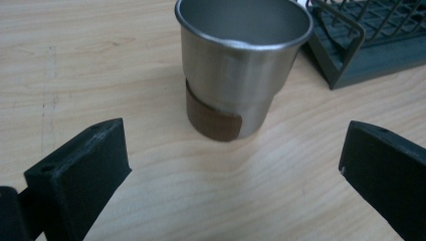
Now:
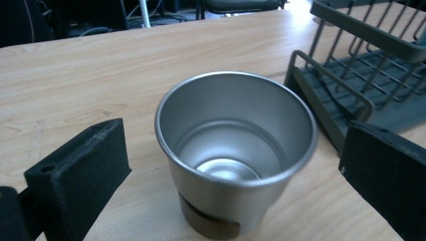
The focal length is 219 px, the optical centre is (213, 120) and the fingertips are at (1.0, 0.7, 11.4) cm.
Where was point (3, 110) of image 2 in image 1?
[13, 37]
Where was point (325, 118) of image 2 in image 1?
[320, 55]
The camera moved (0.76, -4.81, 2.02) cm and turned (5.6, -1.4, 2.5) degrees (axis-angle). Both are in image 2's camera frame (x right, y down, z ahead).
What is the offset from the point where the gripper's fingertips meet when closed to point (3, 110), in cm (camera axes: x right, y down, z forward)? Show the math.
Same point in image 1: (13, 37)
Lens distortion: small
With the camera's turn undone = (13, 37) rotated by (-5.6, 1.4, -2.5) degrees = (25, 70)
Shift in y = 70 - 110 = -40 px
Pixels from centre = 70 - 120 = -50 px
Depth = (focal length × move down - pixels from centre × move ahead) / shift = (219 × (-4.81) - (-50) × 2.02) / (-40) = (-1053.39 - (-101)) / (-40) = -952.39 / (-40) = 23.8 cm
Right of the camera ≈ -23.0 cm
Down from the camera ≈ -1.1 cm
From the fingertips = (right, down, depth) - fingertips = (-23.0, -1.1, 23.8) - (1.0, 0.7, 11.4) = (-24.0, -1.8, 12.4) cm
Between the fingers? no
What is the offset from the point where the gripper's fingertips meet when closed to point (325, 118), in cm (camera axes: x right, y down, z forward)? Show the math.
Same point in image 1: (320, 55)
Lens distortion: small
With the camera's turn undone = (320, 55) rotated by (-5.6, 1.4, -2.5) degrees = (321, 72)
Shift in y = 72 - 118 = -46 px
Pixels from centre = 72 - 120 = -48 px
Depth = (focal length × move down - pixels from centre × move ahead) / shift = (219 × (-4.81) - (-48) × 2.02) / (-46) = (-1053.39 - (-96.96)) / (-46) = -956.43 / (-46) = 20.8 cm
Right of the camera = (x - centre x) × depth / focal length = (325 - 213) × 20.8 / 219 = 10.6 cm
Down from the camera = (y - centre y) × depth / focal length = (118 - 120) × 20.8 / 219 = -0.2 cm
From the fingertips = (right, down, depth) - fingertips = (10.6, -0.2, 20.8) - (1.0, 0.7, 11.4) = (9.6, -0.9, 9.4) cm
Between the fingers? no
